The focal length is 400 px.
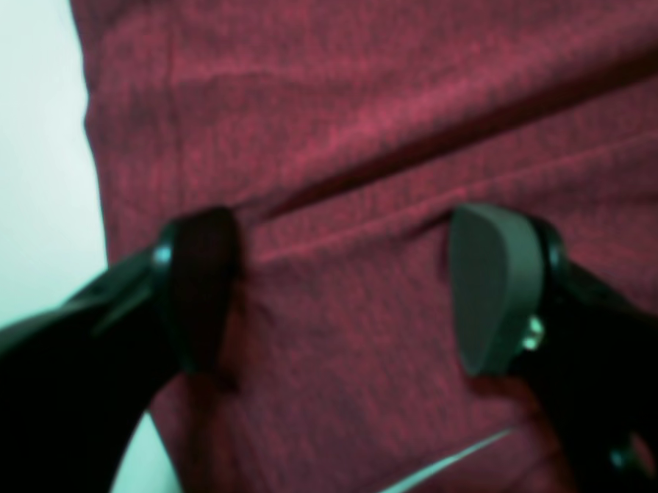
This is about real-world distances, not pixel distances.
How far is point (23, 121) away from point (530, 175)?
14.1 centimetres

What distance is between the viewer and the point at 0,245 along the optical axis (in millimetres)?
116

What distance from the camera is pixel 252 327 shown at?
10.5 cm

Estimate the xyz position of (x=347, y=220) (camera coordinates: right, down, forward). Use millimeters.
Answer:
(5, -7, 104)

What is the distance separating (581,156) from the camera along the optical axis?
0.103 meters

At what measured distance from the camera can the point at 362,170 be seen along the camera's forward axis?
104 mm

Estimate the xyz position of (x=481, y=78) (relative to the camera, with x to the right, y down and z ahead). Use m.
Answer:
(0.042, -0.046, 0.110)

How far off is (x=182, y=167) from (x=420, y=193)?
62 millimetres

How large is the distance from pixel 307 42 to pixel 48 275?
3.86 inches

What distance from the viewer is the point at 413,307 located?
4.09 inches

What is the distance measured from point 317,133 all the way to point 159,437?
0.093 m

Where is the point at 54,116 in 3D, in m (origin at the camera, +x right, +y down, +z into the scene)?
(-0.077, -0.037, 0.117)

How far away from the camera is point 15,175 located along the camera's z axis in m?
0.117

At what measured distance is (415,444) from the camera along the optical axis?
0.101m

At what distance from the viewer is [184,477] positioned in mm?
111

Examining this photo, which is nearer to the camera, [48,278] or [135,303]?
[135,303]

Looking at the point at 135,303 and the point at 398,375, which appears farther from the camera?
the point at 398,375

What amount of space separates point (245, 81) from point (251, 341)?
0.068 m

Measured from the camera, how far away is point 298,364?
0.341 ft

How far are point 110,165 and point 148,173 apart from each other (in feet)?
0.039
